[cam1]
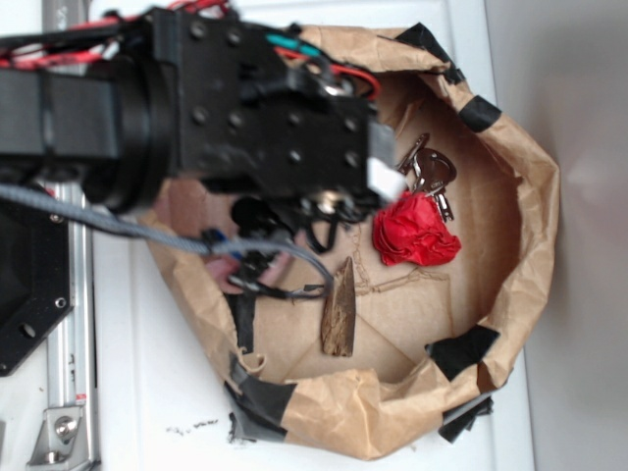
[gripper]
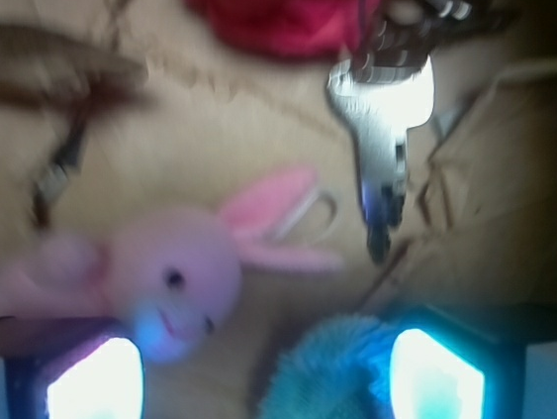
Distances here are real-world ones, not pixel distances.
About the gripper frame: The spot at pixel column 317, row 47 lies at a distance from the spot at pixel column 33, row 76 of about 0.07 meters.
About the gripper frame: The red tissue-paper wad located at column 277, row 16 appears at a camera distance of 0.08 meters.
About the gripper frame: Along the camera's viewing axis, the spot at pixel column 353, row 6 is 0.08 meters out.
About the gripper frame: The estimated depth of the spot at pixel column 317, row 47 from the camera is 0.09 meters.
